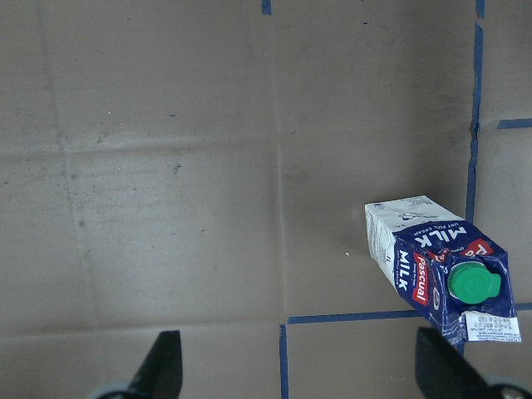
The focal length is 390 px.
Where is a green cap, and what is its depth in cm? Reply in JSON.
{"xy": [471, 284], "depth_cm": 29.0}
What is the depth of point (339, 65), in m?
0.431
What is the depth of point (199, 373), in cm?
51.8
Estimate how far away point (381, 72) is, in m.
0.433
